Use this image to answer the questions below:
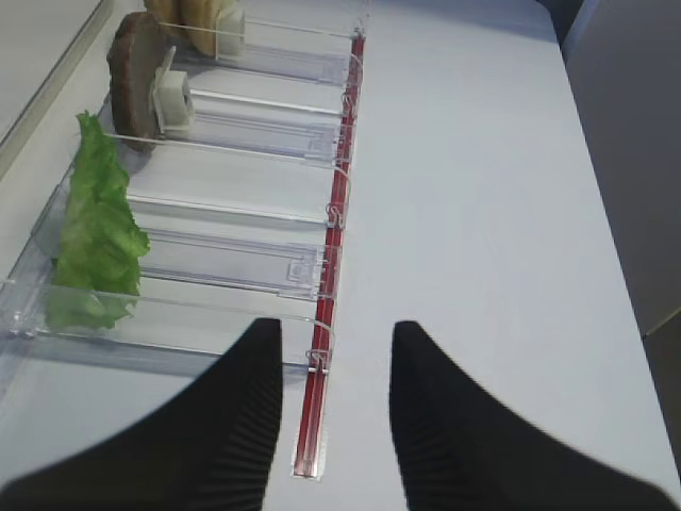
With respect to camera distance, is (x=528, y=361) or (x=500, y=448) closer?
(x=500, y=448)

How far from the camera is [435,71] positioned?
47.7 cm

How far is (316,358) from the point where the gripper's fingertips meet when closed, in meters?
0.18

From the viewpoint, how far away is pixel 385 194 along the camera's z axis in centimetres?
38.2

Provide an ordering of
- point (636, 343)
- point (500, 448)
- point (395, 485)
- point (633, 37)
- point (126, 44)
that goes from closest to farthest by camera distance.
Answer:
point (500, 448)
point (395, 485)
point (126, 44)
point (636, 343)
point (633, 37)

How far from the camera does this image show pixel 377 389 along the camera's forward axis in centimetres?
29.4

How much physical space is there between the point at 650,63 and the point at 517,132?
18.9cm

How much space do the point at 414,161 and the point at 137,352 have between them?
0.786 ft

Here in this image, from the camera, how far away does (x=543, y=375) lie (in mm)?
310

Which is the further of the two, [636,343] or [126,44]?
[636,343]

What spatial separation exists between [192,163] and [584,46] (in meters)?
0.40

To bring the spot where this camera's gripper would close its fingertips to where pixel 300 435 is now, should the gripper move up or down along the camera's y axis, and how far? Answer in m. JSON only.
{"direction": "down", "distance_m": 0.078}

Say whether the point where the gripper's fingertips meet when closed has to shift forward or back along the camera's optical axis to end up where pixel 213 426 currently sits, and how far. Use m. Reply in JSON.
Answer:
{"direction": "back", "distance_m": 0.050}

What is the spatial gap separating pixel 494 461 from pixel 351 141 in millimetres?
364

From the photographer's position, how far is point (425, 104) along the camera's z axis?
448 mm

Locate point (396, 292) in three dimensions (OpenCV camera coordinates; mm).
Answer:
(34, 34, 333)

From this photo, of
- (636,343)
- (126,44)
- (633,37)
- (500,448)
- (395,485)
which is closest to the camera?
(500,448)

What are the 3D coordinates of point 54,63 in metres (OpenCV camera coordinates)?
(-0.234, -0.143, 0.425)

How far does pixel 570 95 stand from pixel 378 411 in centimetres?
34.9

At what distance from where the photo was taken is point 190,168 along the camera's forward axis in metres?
0.38

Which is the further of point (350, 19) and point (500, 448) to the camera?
point (350, 19)

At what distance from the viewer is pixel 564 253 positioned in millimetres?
367

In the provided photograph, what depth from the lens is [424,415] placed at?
89mm

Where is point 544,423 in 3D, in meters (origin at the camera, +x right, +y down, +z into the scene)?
(0.112, 0.103, 0.293)

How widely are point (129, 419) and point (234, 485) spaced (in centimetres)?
23.0

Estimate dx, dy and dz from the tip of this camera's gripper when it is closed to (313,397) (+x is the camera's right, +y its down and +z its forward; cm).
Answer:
(-1.6, 6.2, 16.5)

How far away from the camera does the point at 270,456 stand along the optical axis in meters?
0.11
